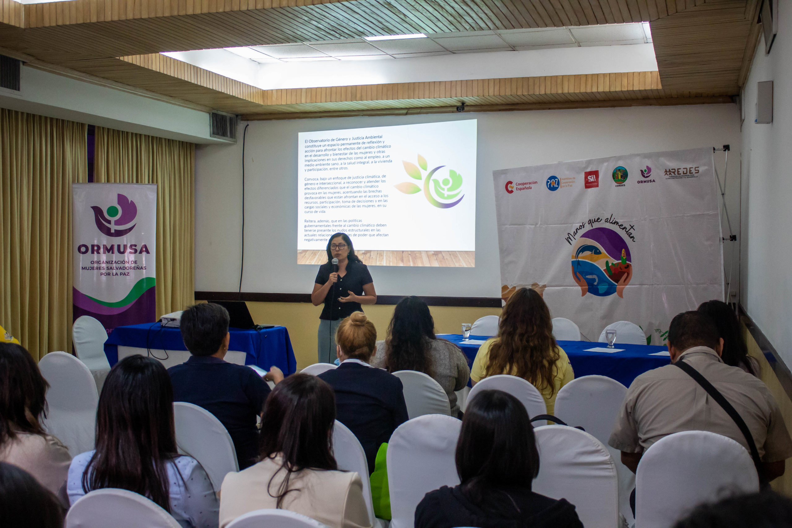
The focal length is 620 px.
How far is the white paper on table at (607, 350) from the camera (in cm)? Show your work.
Edges: (583, 349), (623, 351)
Real size ≈ 25.7 cm
Size in pixels = √((623 − 583)² + (351 − 349)²) = 40 px
Depth = focal length × real size ÷ size in pixels = 620 × 25.7 ÷ 40 = 398.4 cm
